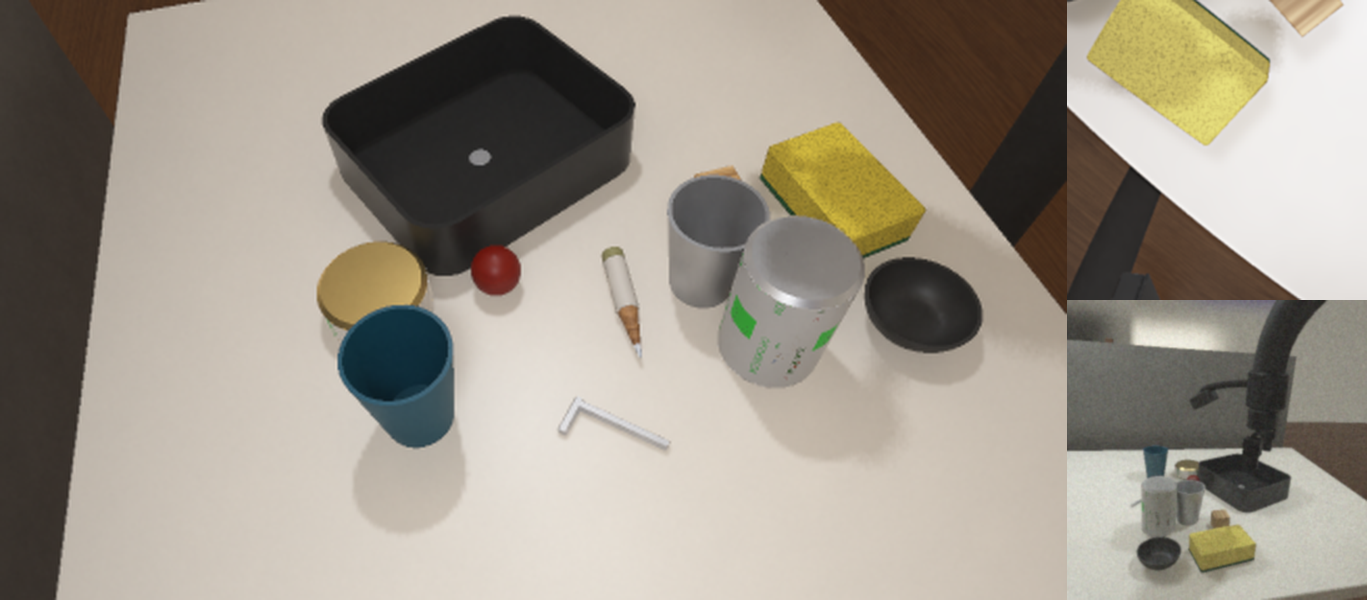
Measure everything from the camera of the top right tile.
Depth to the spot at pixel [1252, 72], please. ~24.7 cm
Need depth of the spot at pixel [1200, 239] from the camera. ~174.7 cm
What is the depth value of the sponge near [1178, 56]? ~24.9 cm
